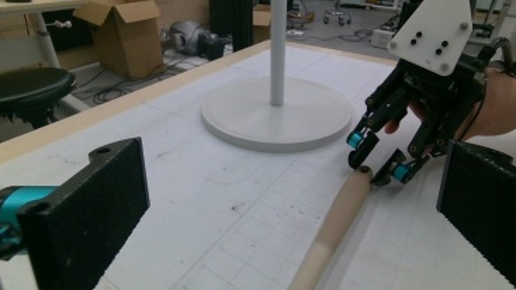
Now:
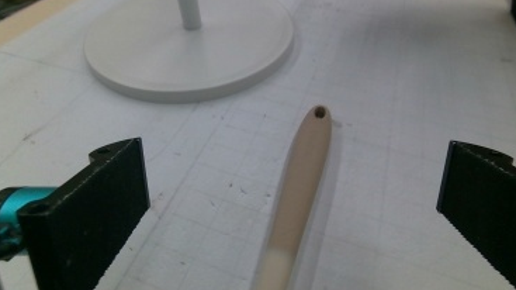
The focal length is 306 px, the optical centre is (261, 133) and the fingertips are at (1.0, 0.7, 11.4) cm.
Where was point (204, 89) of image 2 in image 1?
[281, 143]
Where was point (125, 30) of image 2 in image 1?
[230, 100]
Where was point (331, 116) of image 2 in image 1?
[372, 173]
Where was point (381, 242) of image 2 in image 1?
[401, 264]
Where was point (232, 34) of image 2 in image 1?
[305, 112]
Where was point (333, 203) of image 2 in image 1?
[367, 231]
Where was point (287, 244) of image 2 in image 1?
[328, 241]
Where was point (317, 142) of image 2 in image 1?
[359, 187]
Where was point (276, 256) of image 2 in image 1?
[320, 247]
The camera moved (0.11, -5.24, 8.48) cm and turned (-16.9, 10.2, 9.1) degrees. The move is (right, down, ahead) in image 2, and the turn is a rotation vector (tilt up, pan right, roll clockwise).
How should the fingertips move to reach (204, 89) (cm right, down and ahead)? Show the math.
In image 1: (281, 143)
Lens distortion: small
Without the rotation = (281, 143) rotated by (16.9, -10.2, -9.1) degrees = (220, 52)
Shift in y = 52 − 89 = -37 px
Pixels from centre = 52 − 133 = -81 px
Depth = (focal length × move down − pixels from centre × move ahead) / shift = (306 × (-5.24) − (-81) × 8.48) / (-37) = (-1603.44 − (-686.88)) / (-37) = -916.56 / (-37) = 24.8 cm
Right of the camera = (x − centre x) × depth / focal length = (204 − 261) × 24.8 / 306 = -4.6 cm
Down from the camera = (y − centre y) × depth / focal length = (89 − 133) × 24.8 / 306 = -3.6 cm
Offset = (right, down, depth) − fingertips = (-4.6, -3.6, 24.8) − (1.0, 0.7, 11.4) = (-5.6, -4.3, 13.4) cm
Would closing now pinch that exact spot? no
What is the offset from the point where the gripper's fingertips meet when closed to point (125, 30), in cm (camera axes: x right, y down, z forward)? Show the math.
In image 1: (230, 100)
Lens distortion: small
Without the rotation = (230, 100) rotated by (16.9, -10.2, -9.1) degrees = (155, 11)
Shift in x = 155 − 125 = 30 px
Pixels from centre = 155 − 261 = -106 px
Depth = (focal length × move right − pixels from centre × move ahead) / shift = (306 × 0.11 − (-106) × 8.48) / 30 = (33.66 − (-898.88)) / 30 = 932.54 / 30 = 31.1 cm
Right of the camera ≈ -13.9 cm
Down from the camera ≈ -10.6 cm
Offset = (right, down, depth) − fingertips = (-13.9, -10.6, 31.1) − (1.0, 0.7, 11.4) = (-14.9, -11.3, 19.7) cm
Would closing now pinch that exact spot? no
